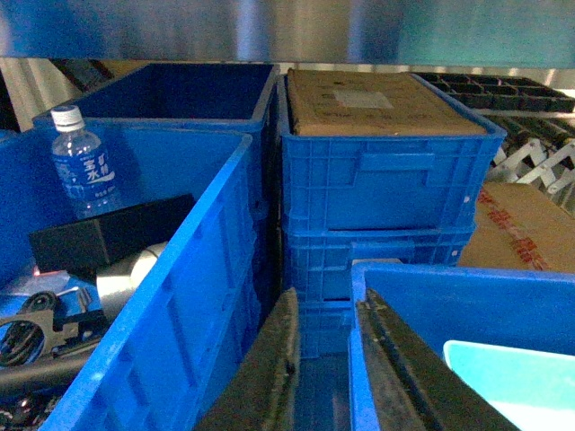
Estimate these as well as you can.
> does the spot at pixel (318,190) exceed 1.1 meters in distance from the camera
No.
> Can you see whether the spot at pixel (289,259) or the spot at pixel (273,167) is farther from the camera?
In terms of distance to the camera, between the spot at pixel (289,259) and the spot at pixel (273,167) the larger belongs to the spot at pixel (273,167).
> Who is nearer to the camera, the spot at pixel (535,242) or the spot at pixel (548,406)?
Measured from the camera, the closer of the spot at pixel (535,242) and the spot at pixel (548,406) is the spot at pixel (548,406).
